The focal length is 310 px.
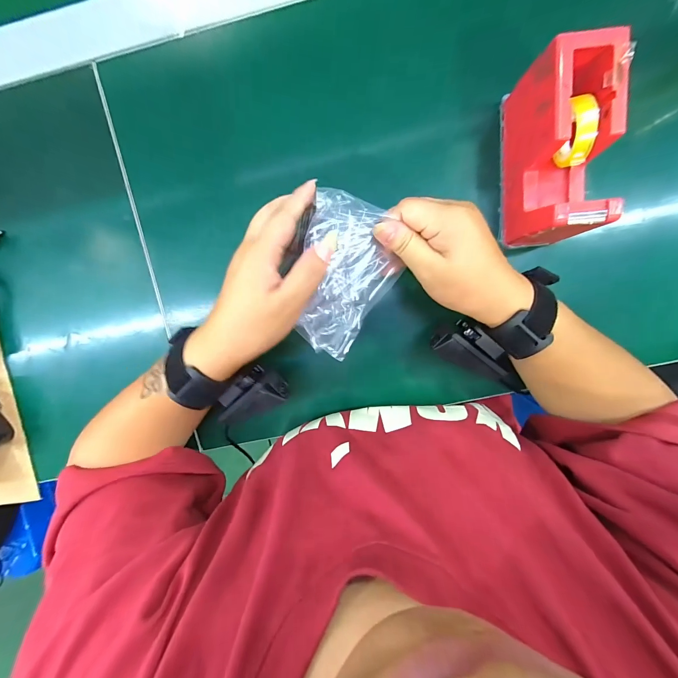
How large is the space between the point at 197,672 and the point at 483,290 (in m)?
0.260

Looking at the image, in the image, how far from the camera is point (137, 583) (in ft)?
0.572

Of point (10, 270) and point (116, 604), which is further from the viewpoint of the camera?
point (10, 270)

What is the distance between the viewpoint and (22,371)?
0.333 metres

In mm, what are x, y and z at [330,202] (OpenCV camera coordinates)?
(-6, -98, 223)

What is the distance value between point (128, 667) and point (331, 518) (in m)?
0.113

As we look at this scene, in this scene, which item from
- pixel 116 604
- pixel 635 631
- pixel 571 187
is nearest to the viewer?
pixel 635 631

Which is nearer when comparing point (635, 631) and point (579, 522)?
point (635, 631)

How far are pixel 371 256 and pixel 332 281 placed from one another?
0.036 meters

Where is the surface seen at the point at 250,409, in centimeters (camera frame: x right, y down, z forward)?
(-8.9, 7.1, 31.2)

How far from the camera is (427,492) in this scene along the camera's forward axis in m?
0.198

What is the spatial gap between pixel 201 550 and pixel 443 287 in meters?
0.234

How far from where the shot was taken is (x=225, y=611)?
16.3cm

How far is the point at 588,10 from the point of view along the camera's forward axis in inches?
13.95

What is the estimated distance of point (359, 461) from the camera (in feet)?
0.752

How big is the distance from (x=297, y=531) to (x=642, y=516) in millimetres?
194

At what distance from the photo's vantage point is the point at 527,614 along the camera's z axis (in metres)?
0.140

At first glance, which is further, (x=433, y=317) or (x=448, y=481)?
(x=433, y=317)

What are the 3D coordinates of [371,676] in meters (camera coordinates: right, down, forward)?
(0.008, 0.078, 0.072)

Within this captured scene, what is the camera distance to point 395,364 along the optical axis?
32.4cm

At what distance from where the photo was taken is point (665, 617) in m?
0.133

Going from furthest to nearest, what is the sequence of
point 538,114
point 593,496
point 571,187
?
point 571,187 → point 538,114 → point 593,496

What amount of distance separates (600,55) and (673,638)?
337mm
